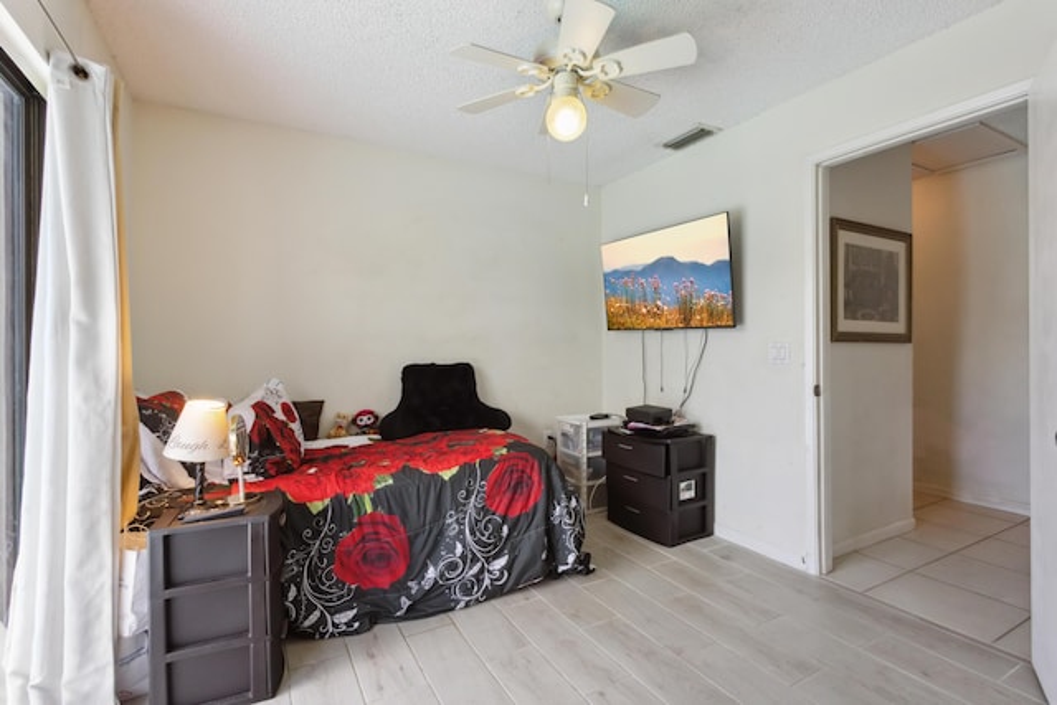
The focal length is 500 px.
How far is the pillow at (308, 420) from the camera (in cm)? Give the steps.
Endpoints: (308, 400), (308, 440)
Physical size ≈ 25.3 cm
Apparent size = 440 − 400 = 40 px
Depth = focal length × physical size ÷ apparent size = 500 × 25.3 ÷ 40 = 316.2 cm
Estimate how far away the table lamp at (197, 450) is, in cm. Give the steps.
Endpoints: (227, 419), (192, 508)
Physical size ≈ 33.9 cm
Apparent size = √((227 − 192)² + (508 − 419)²) = 96 px
Depth = focal length × physical size ÷ apparent size = 500 × 33.9 ÷ 96 = 176.6 cm
